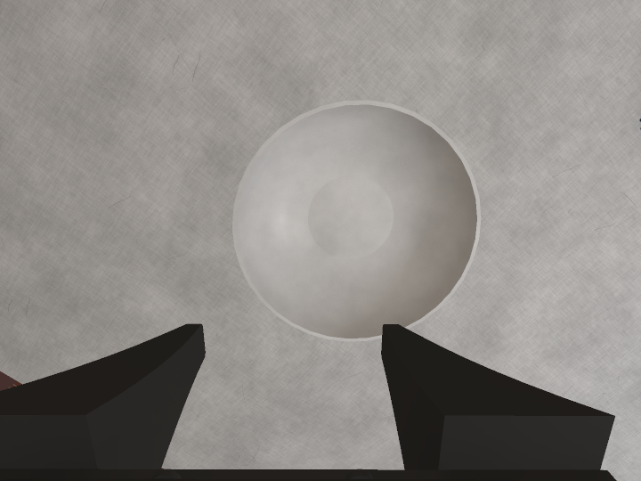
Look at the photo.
How far are the pincers' tips from the point at (293,346)?
Answer: About 246 mm
how far should the hand go to the side and up or down to be in front of the bowl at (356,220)
Answer: Right 44 mm, then up 1 mm
what move, relative to the hand itself, reaches the point at (331,62)
Answer: Right 19 mm, then up 133 mm, then forward 203 mm
